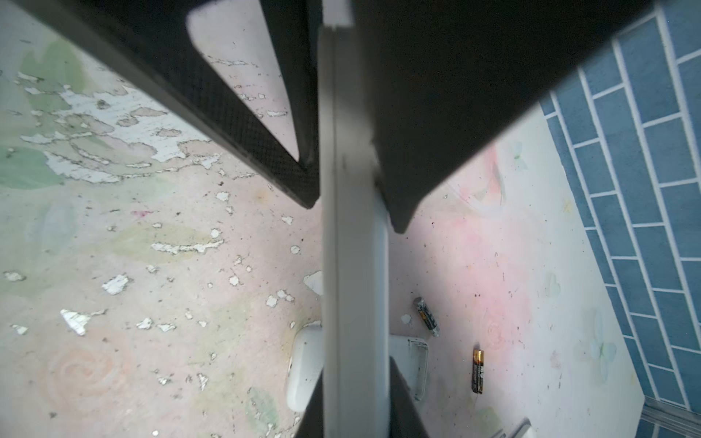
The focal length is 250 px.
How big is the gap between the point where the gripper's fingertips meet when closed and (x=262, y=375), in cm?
12.3

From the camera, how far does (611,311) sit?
18.96 inches

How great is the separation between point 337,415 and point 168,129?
0.645ft

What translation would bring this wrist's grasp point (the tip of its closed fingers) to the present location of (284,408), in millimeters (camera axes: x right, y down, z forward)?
(-54, 77, 94)

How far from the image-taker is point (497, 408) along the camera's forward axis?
0.30m

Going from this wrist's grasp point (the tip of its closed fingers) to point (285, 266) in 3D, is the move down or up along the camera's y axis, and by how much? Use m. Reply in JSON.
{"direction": "up", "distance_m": 0.022}

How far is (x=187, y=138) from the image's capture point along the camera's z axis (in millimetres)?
173

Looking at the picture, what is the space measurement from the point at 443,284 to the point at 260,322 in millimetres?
193

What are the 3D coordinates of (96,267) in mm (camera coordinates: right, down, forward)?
(-154, 21, 146)

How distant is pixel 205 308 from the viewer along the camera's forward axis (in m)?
0.17

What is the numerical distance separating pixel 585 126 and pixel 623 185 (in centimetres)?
11.2

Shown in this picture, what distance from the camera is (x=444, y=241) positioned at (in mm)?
283

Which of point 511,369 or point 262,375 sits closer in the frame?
point 262,375

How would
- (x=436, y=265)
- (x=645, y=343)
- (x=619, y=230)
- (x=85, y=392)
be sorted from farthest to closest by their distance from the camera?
1. (x=645, y=343)
2. (x=619, y=230)
3. (x=436, y=265)
4. (x=85, y=392)

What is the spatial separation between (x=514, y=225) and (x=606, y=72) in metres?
0.25

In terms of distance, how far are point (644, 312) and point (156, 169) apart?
2.561 ft

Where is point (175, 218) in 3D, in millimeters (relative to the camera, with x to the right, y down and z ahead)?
(-122, -7, 166)

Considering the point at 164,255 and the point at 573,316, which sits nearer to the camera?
the point at 164,255

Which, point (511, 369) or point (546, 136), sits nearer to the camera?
point (511, 369)

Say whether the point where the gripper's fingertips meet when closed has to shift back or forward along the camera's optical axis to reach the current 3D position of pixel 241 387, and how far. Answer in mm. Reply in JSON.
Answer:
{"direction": "forward", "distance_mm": 82}

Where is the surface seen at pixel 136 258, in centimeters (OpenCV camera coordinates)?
(-13.8, 1.7, 15.5)

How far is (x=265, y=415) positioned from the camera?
0.18m

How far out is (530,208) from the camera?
0.37 meters

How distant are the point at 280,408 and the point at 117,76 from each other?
0.787 ft

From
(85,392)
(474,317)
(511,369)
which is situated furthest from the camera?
(511,369)

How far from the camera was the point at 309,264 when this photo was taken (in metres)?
0.21

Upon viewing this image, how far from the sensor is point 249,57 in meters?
0.20
